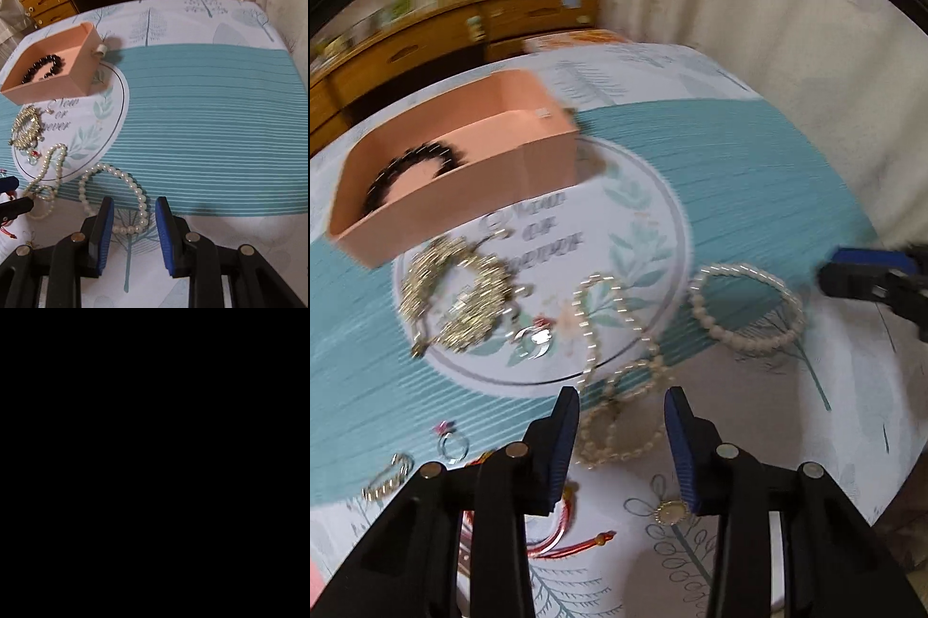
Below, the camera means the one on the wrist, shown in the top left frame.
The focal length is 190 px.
sensor-to-pixel (227, 110) distance ... 0.189m.
greater camera distance (pixel (151, 84), pixel (127, 277)) ... Pixel (151, 84).
nearer item, pixel (11, 223) vs pixel (140, 253) ... Pixel (140, 253).
depth to pixel (15, 247) ... 0.173m.
distance camera to pixel (137, 24) ... 0.275m.
pixel (140, 253) to pixel (127, 277) dist ... 0.030m.
pixel (151, 84)–pixel (227, 110) distance ... 0.096m.
Distance (pixel (15, 247), pixel (11, 223)) ... 0.035m.
